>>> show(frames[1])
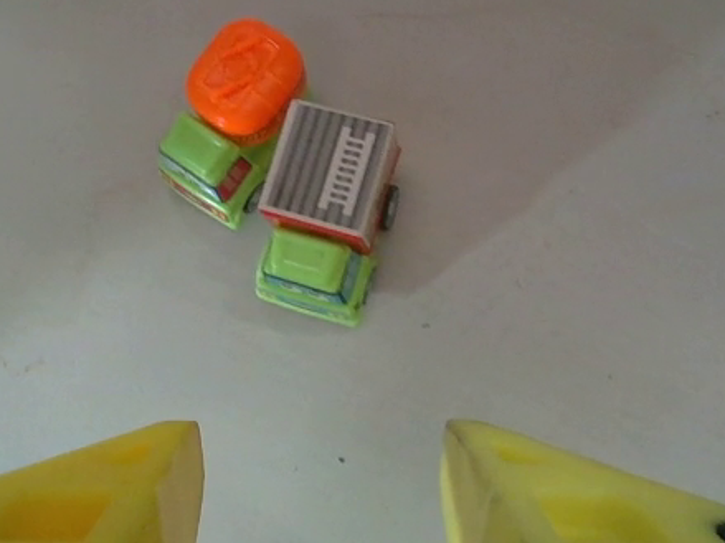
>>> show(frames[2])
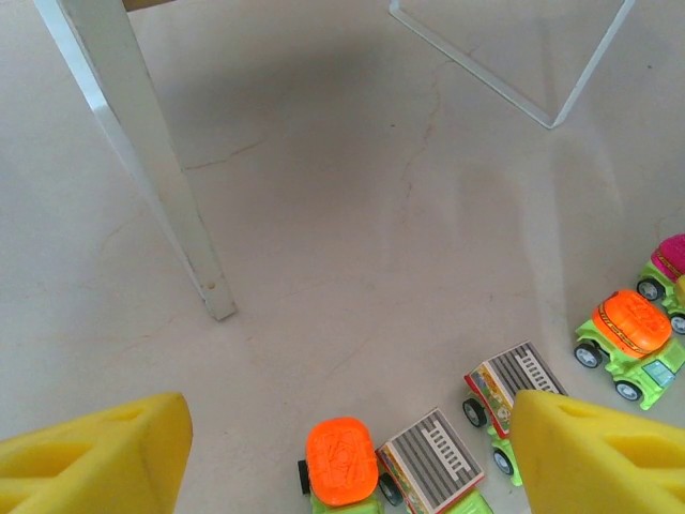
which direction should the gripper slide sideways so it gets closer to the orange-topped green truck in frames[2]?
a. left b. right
b.

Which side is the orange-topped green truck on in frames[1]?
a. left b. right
a.

